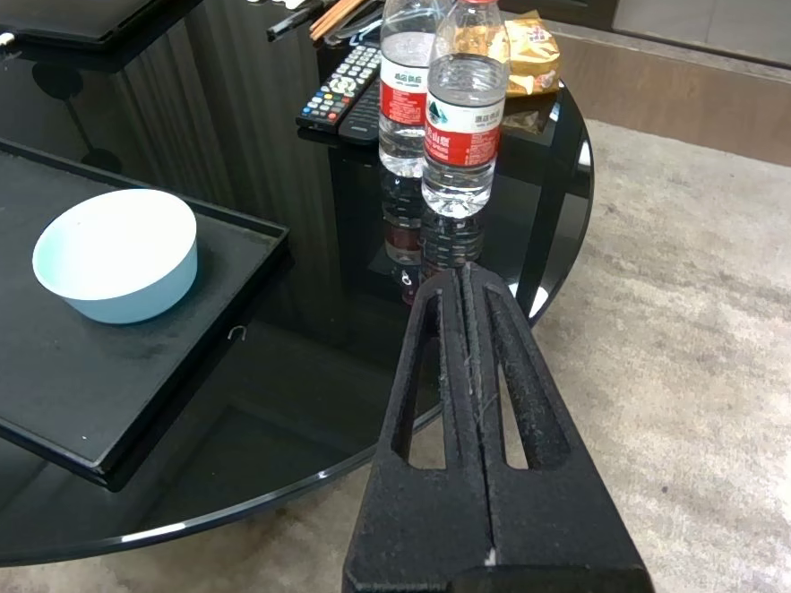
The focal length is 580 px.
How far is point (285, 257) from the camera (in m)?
0.50
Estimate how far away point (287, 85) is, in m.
0.69
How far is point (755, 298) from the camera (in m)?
1.05
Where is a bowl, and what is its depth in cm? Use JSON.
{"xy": [116, 250], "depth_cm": 48.2}
